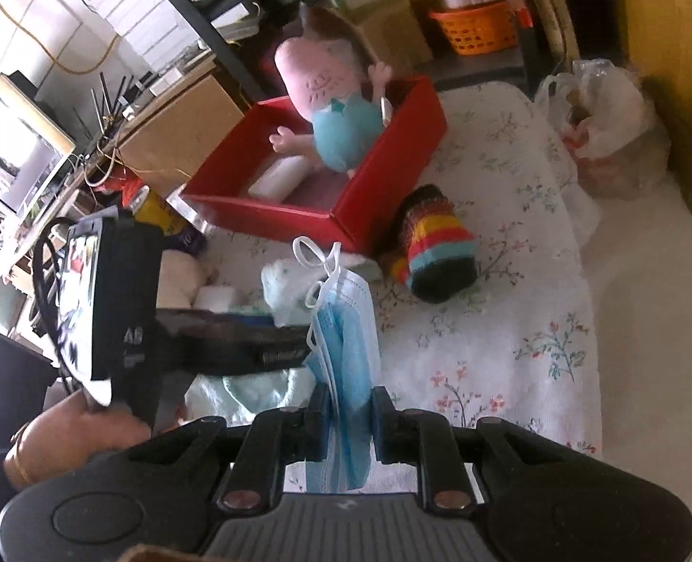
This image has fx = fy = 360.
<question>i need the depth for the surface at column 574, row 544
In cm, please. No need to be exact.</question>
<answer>4 cm</answer>
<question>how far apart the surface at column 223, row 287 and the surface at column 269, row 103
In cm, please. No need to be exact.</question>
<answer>27 cm</answer>
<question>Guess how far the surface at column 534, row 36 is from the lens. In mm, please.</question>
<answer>470 mm</answer>
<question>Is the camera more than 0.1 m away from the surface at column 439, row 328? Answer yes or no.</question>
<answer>yes</answer>
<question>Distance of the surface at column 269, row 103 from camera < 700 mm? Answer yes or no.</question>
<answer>yes</answer>
